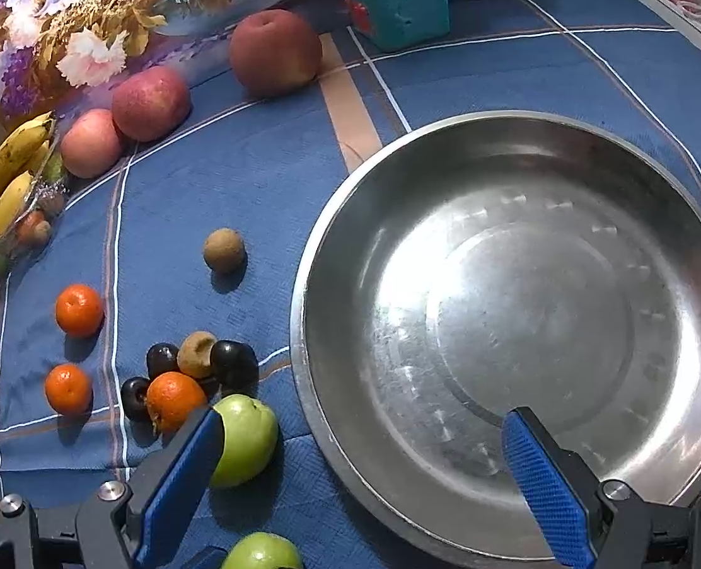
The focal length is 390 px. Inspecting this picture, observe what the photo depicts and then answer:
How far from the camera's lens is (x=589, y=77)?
23.5 cm

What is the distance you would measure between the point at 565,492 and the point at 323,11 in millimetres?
407

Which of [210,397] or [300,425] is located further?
[210,397]

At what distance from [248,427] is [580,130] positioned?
235 mm

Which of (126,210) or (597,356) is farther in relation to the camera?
(126,210)

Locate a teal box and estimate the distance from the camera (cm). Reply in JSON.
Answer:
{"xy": [394, 3], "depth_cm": 24.8}

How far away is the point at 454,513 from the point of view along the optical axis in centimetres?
13.7

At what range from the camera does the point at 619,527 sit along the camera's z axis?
0.051 meters

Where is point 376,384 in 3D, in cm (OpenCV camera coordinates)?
(1.2, 4.8, 18.1)

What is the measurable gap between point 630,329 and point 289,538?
204mm

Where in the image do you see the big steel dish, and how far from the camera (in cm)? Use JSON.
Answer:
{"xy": [677, 277], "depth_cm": 15.8}

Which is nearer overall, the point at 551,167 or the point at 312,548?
the point at 312,548

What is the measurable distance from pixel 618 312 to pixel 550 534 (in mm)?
144

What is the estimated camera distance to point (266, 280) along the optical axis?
21.9cm

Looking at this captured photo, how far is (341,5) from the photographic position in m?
0.311

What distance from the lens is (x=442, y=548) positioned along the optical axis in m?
0.118

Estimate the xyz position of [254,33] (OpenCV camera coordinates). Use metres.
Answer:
(-0.075, -0.195, 0.247)

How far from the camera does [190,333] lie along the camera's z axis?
0.723 feet

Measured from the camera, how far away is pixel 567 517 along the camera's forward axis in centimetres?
6.2
